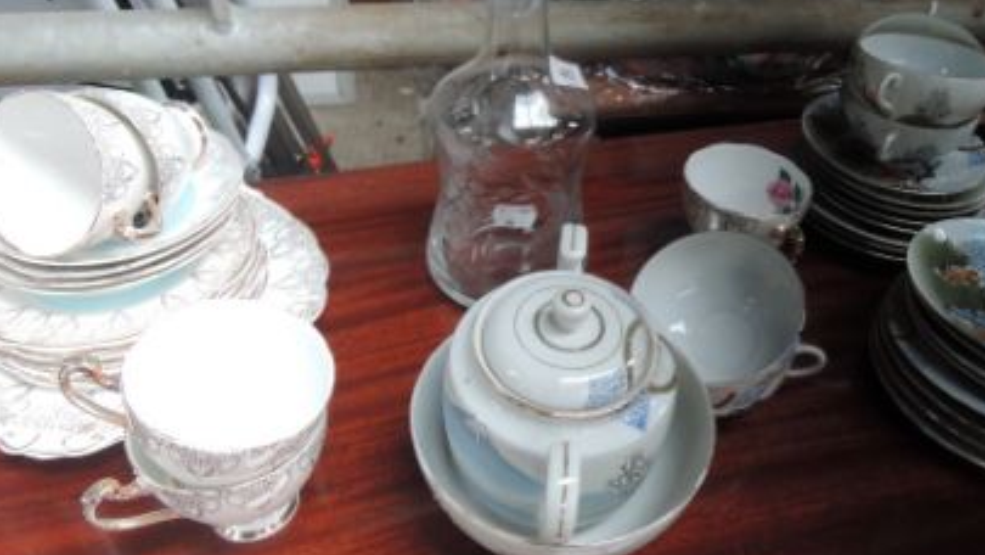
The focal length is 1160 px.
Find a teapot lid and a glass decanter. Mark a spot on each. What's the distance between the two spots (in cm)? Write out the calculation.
Teapot lid: at (565, 344), depth: about 47.0 cm
Glass decanter: at (507, 132), depth: about 67.6 cm
Offset in the image plane: about 10.8 cm
Depth offset = 67.6 - 47.0 = 20.6 cm
Distance = sqrt(offset in the image plane^2 + depth offset^2) = sqrt(10.8^2 + 20.6^2) = 23.3 cm
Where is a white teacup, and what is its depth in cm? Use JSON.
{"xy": [217, 390], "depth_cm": 51.8}
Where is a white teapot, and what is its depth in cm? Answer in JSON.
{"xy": [558, 397], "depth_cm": 45.8}
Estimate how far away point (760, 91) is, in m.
0.872
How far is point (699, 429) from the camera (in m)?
0.520
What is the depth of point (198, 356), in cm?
51.9
